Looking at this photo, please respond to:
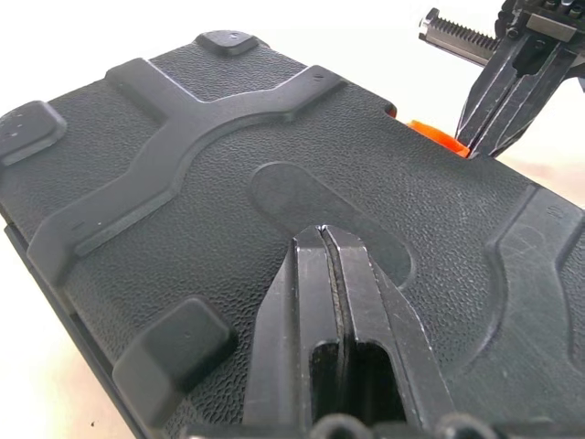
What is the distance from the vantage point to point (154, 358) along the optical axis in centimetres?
9.0

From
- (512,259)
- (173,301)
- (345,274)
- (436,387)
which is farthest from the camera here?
(512,259)

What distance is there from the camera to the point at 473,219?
5.66 inches

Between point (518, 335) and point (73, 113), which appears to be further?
point (73, 113)

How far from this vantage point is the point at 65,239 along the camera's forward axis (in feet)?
0.359

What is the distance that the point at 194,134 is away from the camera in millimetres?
137

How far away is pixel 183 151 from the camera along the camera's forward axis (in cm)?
13.2

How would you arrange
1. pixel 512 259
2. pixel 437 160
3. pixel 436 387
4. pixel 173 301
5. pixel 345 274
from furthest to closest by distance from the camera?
pixel 437 160
pixel 512 259
pixel 173 301
pixel 345 274
pixel 436 387

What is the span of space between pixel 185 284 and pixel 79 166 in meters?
0.073

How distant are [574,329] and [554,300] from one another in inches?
0.43

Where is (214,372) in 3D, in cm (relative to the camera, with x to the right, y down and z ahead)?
(-1.9, 3.8, 9.0)

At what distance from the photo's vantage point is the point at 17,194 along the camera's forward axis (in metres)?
0.124

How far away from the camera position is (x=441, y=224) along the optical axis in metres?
0.140

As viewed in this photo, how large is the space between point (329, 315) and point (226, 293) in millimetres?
45

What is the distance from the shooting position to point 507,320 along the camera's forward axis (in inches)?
4.47

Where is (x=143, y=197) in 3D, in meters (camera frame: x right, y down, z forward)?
(-0.051, -0.009, 0.126)

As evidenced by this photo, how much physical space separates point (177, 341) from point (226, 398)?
0.064 feet

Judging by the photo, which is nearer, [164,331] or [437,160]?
[164,331]

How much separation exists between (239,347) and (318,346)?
0.039 metres

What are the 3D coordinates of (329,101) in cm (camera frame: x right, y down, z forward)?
(1.6, -5.1, 15.4)

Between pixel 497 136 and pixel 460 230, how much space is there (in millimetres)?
46

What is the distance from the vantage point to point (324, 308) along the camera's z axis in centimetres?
6.8

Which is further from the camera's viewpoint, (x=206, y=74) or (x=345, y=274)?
(x=206, y=74)
